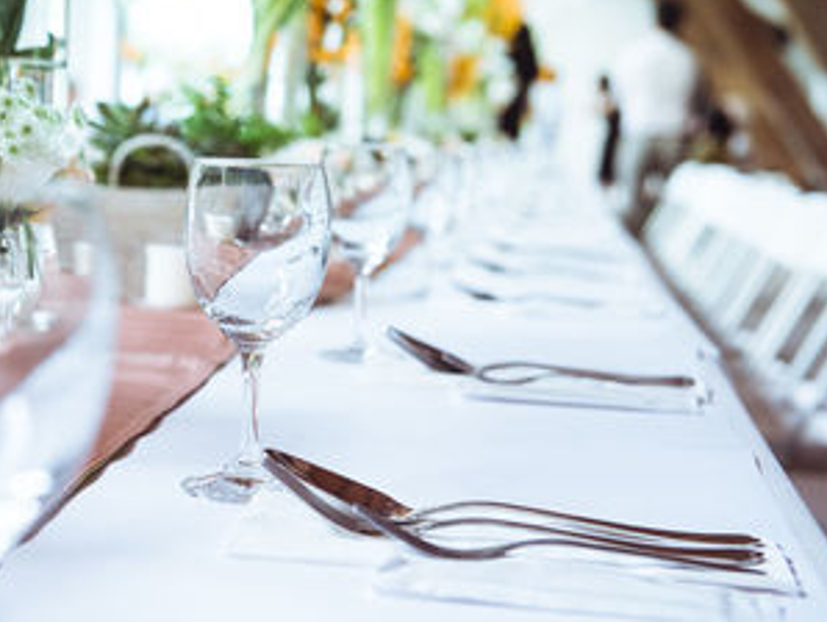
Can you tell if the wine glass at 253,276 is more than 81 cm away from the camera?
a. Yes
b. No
a.
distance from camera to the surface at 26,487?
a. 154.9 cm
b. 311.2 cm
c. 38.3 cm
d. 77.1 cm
d.
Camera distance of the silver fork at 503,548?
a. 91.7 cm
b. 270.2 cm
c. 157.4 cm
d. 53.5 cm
a.
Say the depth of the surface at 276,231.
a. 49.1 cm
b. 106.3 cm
b.
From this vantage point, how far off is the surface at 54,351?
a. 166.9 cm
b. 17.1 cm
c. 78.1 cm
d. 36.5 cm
c.
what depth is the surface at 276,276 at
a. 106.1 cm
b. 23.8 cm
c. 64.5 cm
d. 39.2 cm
a.
